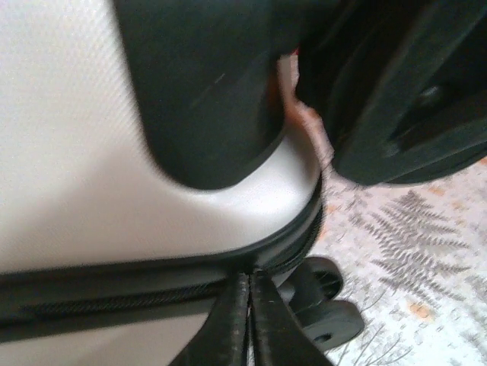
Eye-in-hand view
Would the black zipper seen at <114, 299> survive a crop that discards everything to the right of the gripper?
yes
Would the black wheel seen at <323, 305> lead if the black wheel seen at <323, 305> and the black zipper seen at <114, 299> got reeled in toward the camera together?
no
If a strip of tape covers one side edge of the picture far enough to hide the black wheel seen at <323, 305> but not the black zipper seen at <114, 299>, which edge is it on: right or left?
right
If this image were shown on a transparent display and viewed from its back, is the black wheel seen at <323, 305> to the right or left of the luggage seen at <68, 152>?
left
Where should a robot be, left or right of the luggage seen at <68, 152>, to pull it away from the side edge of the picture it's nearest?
right
